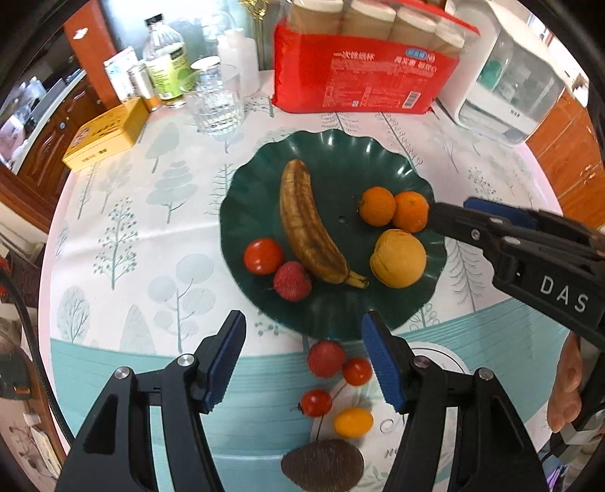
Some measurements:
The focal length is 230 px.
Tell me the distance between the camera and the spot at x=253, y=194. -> 24.1 cm
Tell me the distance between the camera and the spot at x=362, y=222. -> 24.2 cm
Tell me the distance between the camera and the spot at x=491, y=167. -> 30.0 cm
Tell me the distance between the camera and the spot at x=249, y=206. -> 23.5 cm
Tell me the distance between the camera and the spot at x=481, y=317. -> 21.9 cm
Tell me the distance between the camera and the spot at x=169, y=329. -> 20.6 cm
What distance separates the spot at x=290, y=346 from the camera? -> 20.7 cm
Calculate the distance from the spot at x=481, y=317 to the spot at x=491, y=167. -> 28.7 cm
